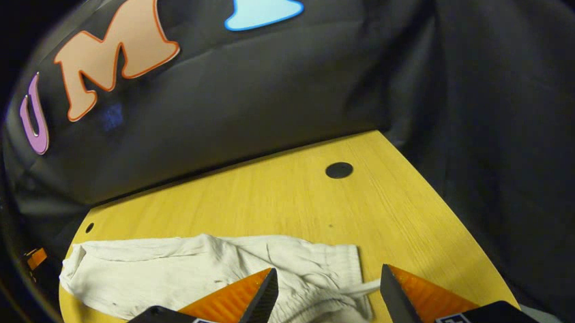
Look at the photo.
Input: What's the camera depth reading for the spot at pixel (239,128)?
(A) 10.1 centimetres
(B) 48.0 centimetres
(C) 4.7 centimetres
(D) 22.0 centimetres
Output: (B) 48.0 centimetres
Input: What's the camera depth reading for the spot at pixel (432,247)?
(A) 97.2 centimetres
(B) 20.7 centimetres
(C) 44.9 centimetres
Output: (B) 20.7 centimetres
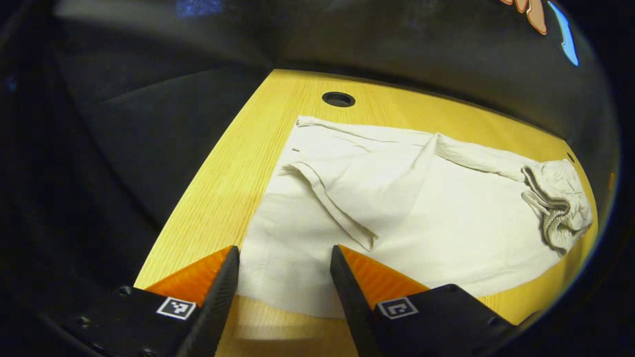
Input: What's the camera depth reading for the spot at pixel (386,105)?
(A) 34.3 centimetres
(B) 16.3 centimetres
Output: (A) 34.3 centimetres
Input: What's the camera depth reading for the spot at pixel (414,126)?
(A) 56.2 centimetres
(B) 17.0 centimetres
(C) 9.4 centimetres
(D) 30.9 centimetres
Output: (D) 30.9 centimetres
